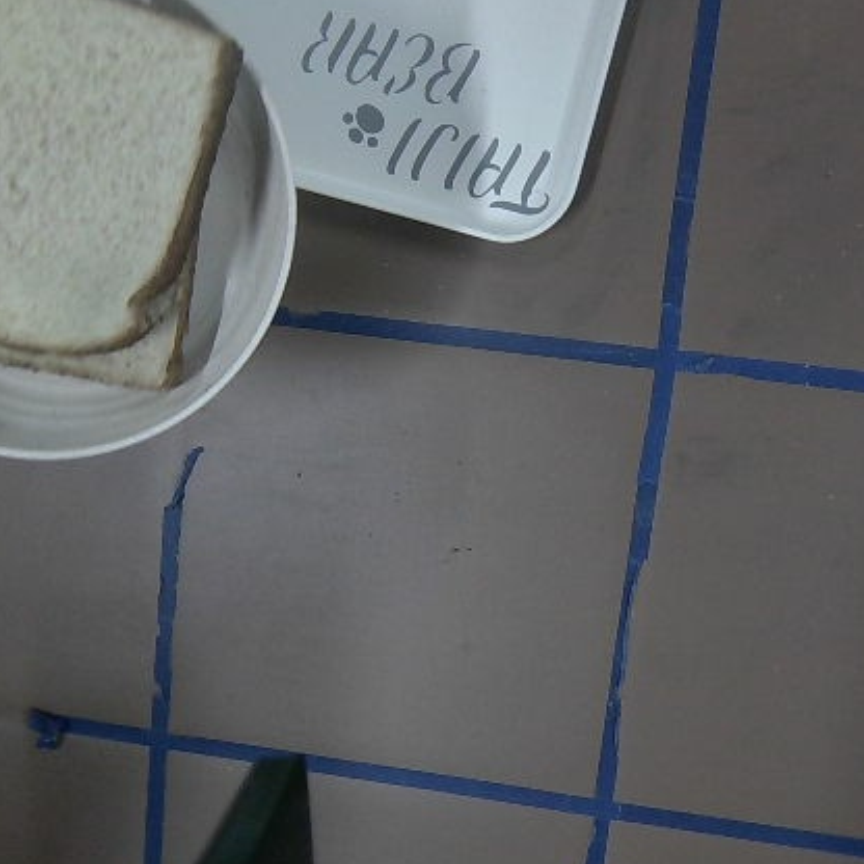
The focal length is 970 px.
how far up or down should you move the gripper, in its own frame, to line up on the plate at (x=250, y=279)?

0.089 metres up

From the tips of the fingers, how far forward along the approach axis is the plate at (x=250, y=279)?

0.227 metres

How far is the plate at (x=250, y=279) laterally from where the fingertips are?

0.120 metres left

